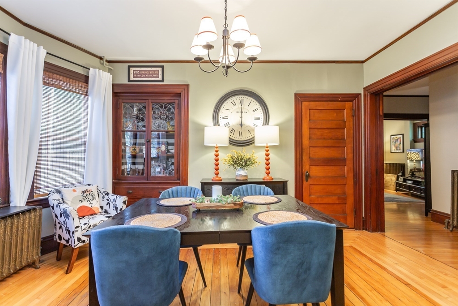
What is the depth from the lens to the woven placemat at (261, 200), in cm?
206.1
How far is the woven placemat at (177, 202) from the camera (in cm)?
197.8
